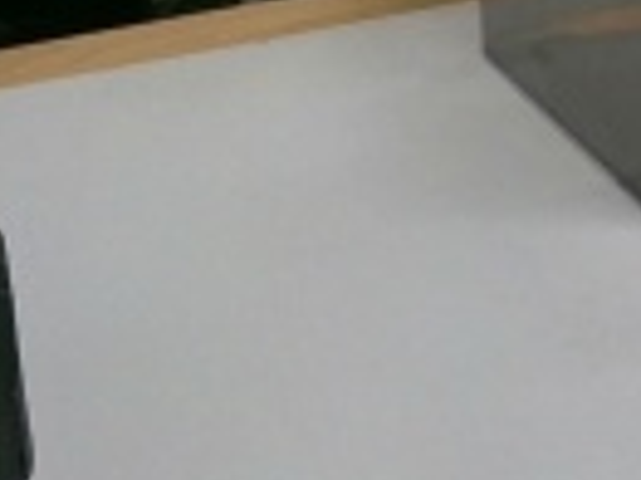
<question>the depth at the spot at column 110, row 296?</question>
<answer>about 0.317 m</answer>
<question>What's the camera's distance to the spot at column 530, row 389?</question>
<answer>about 0.260 m</answer>
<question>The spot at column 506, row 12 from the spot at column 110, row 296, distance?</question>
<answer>about 0.176 m</answer>
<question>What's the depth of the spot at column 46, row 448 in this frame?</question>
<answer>about 0.267 m</answer>
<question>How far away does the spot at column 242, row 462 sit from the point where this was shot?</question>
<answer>about 0.253 m</answer>
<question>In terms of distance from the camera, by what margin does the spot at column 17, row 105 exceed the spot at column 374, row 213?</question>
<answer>about 0.098 m</answer>
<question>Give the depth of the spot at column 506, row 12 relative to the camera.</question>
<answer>about 0.385 m</answer>
